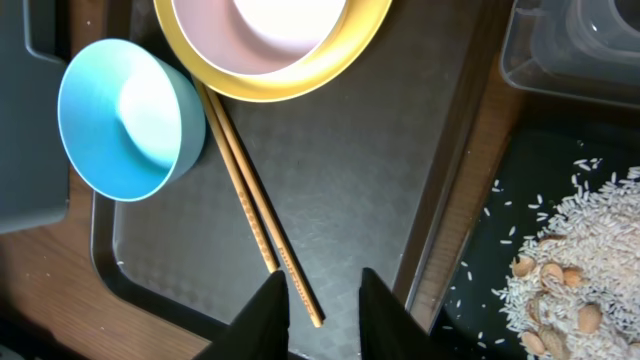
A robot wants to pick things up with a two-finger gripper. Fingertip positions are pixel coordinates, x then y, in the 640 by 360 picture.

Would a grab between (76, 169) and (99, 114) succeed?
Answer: No

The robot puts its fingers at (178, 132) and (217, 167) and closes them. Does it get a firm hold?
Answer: Yes

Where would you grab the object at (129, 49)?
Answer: [[133, 215], [157, 156]]

